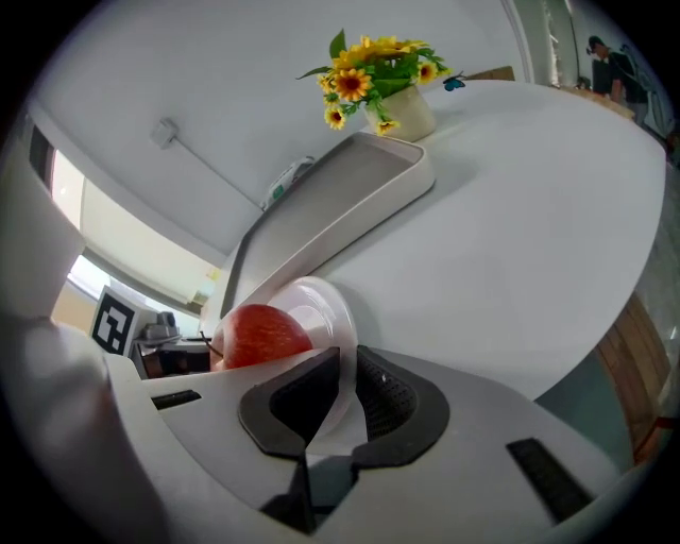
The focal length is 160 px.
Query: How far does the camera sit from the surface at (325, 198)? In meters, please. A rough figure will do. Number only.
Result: 0.23
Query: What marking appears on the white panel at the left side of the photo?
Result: A black-and-white square fiducial marker.
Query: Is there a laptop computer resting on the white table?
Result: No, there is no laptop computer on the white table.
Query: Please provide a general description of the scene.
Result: A gripper with dark jaws is positioned at a white table with a curved edge, holding a pale, plate-like object beside a red fruit. A shallow rectangular tray and a pot of yellow flowers also rest on the table. The surroundings include a pale wall and, in the distant background, a person wearing a cap.
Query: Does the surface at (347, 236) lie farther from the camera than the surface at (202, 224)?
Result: No.
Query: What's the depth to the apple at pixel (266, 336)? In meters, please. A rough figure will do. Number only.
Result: 0.11
